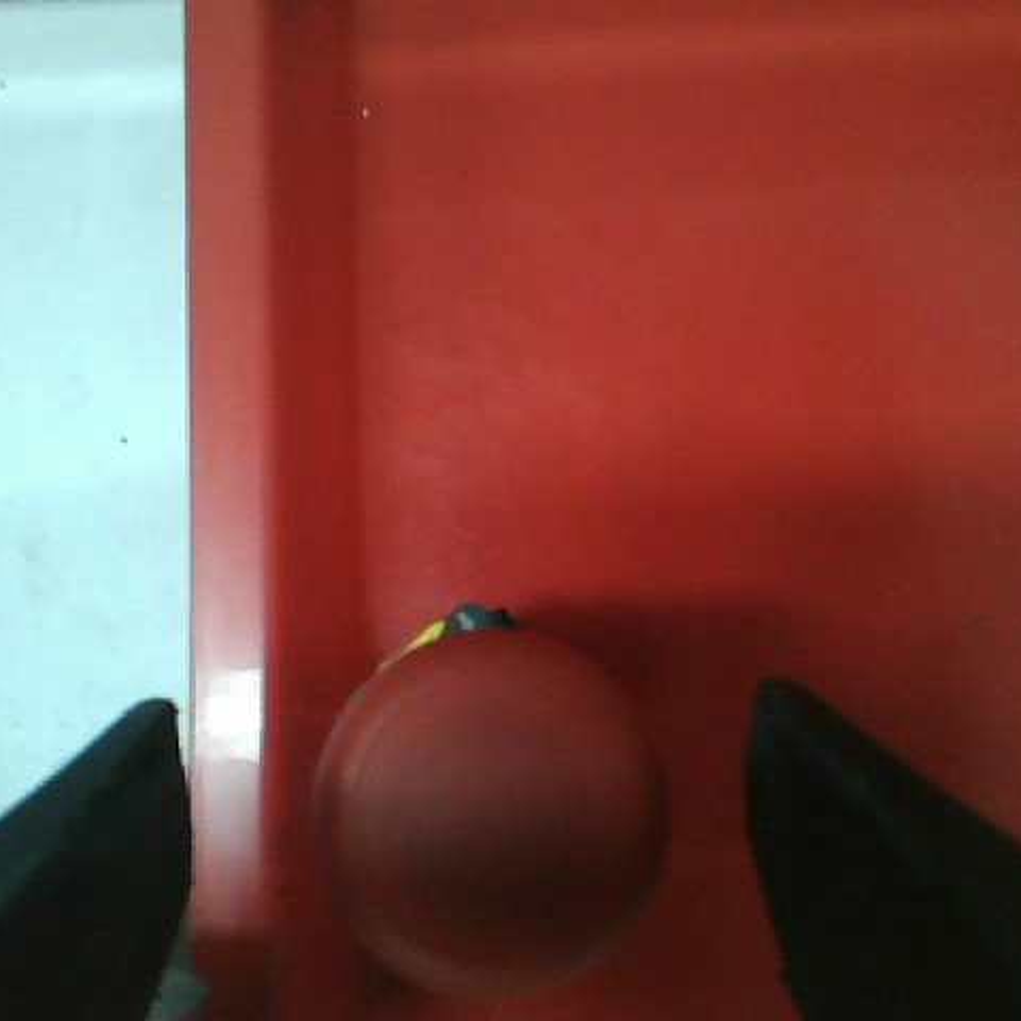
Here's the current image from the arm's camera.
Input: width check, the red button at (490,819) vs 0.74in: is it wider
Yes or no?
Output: yes
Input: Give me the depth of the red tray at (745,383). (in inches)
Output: That's 7.4in.
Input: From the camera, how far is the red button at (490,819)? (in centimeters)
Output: It's 10.8cm away.
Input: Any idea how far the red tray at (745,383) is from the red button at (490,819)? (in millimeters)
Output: That's roughly 108mm.
